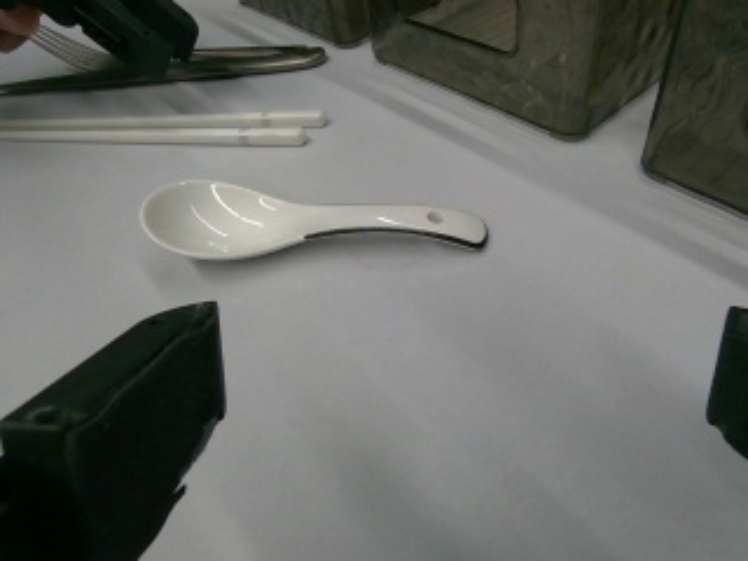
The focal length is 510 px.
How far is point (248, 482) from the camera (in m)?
0.145
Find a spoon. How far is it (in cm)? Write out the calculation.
Pixel: (209, 218)
Opposite edges: (141, 219), (480, 219)
Apparent span = 480 - 141 = 339 px
True span: about 13.1 cm
Depth = focal length * true span / apparent span = 510 * 13.1 / 339 = 19.7 cm
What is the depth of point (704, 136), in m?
0.182
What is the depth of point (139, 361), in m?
0.063
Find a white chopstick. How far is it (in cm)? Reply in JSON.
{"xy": [209, 136], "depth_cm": 26.8}
